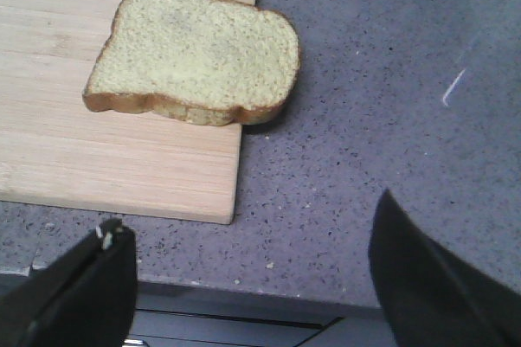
The gap between the jaw tips and the bread at pixel (190, 57) is about twenty-one centimetres.
